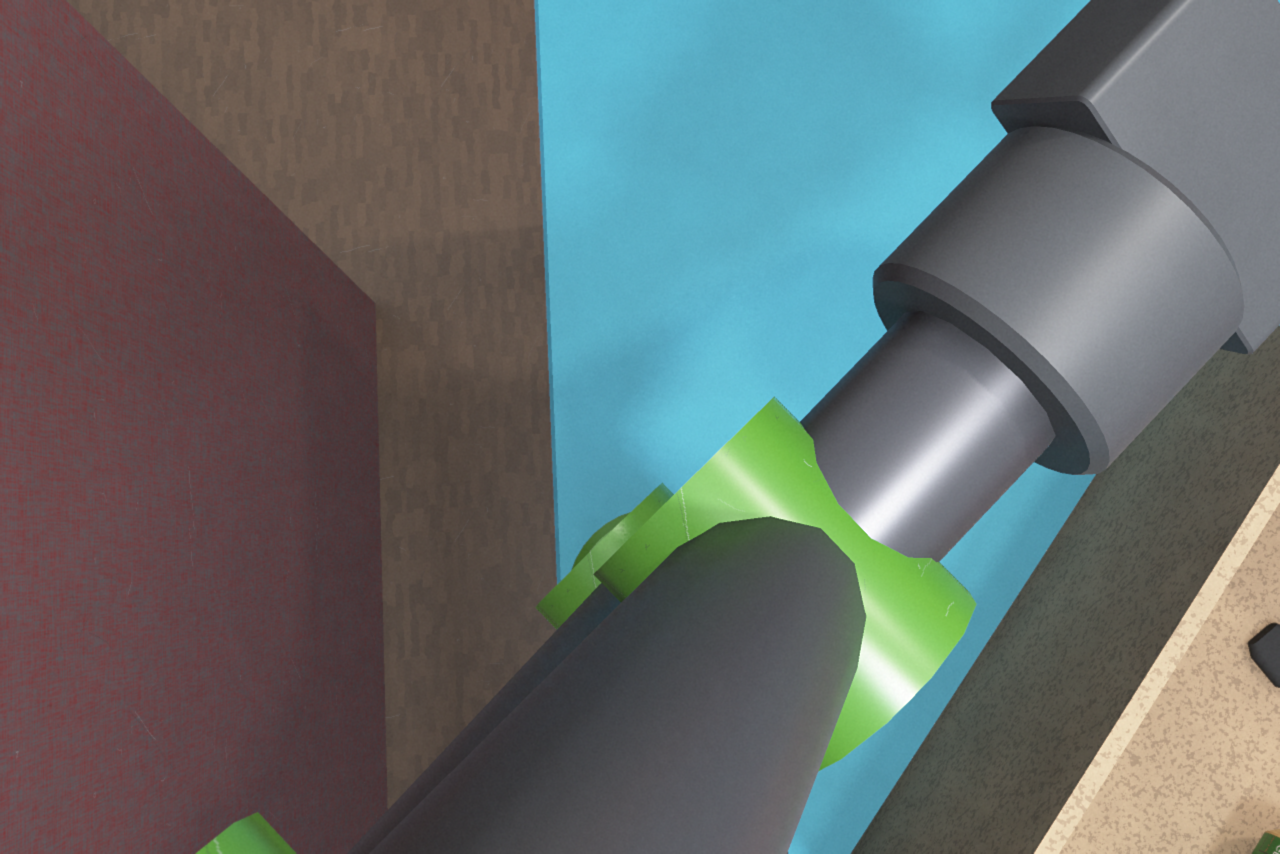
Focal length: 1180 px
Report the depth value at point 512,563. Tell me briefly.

The camera sees point 512,563 at a depth of 53.0 in.

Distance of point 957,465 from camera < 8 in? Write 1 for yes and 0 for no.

0

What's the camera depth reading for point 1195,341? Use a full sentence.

Seen from the camera, point 1195,341 lies at a depth of 10.6 in.

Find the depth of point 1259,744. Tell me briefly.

Point 1259,744 has a depth from the camera of 22.1 in.

